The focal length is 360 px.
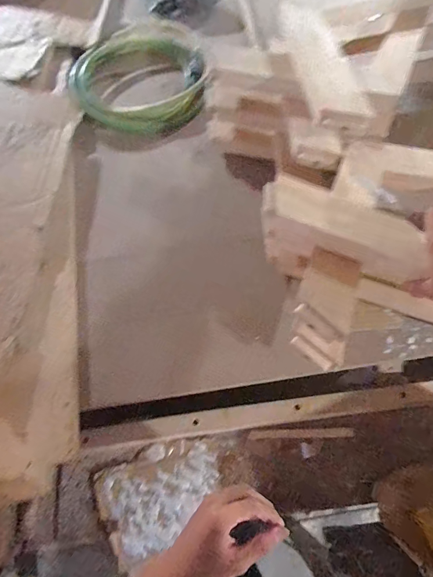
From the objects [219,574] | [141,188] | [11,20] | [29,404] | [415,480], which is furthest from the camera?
[11,20]

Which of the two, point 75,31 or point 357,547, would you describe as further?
point 75,31

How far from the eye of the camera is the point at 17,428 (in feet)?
1.561

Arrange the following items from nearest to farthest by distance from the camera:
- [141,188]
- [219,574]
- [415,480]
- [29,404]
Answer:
[219,574]
[29,404]
[415,480]
[141,188]

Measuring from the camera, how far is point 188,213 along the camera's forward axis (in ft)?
2.287

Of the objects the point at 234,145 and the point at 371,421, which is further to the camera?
the point at 234,145

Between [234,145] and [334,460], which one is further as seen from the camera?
[234,145]

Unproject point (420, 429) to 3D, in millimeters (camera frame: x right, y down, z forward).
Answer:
(315, 218, 564)

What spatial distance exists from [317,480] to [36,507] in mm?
441

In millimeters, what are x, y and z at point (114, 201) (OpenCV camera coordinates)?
(-186, -160, 668)

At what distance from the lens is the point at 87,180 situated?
2.212ft

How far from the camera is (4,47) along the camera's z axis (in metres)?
0.817

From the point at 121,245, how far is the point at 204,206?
185 millimetres

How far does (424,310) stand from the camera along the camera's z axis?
20.79 inches

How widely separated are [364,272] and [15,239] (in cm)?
50.8

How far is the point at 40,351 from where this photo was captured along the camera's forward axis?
20.27 inches

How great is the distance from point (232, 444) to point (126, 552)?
0.710ft

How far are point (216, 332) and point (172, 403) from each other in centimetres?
12.8

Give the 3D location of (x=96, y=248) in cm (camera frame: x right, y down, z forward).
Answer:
(-19.9, -6.7, 60.3)

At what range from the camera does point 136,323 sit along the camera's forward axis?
0.561 meters

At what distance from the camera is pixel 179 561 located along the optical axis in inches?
14.66

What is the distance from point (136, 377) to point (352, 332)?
0.322 m

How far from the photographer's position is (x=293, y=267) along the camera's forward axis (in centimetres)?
53.5
